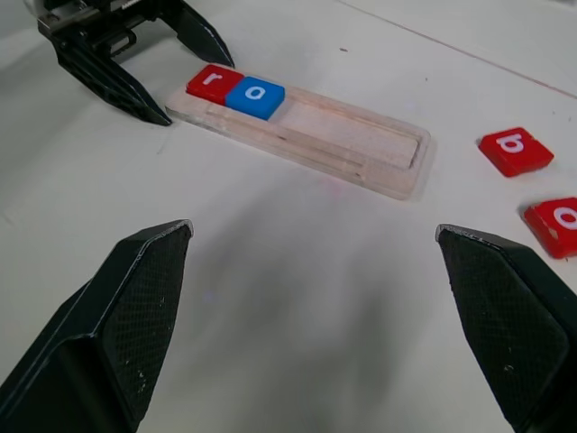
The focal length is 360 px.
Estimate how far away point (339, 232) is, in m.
0.201
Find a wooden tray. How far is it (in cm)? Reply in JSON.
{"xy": [373, 151], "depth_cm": 22.7}
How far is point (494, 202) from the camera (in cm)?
21.2
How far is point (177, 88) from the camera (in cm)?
26.4
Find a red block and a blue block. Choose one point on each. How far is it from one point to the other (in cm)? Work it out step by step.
Red block: pixel (514, 151), depth ≈ 22.2 cm
Blue block: pixel (255, 96), depth ≈ 23.9 cm
Offset in the image plane ≈ 16.9 cm
Depth offset = 23.9 − 22.2 = 1.7 cm
Total distance = √(offset in the image plane² + depth offset²) = √(16.9² + 1.7²) = 17.0 cm
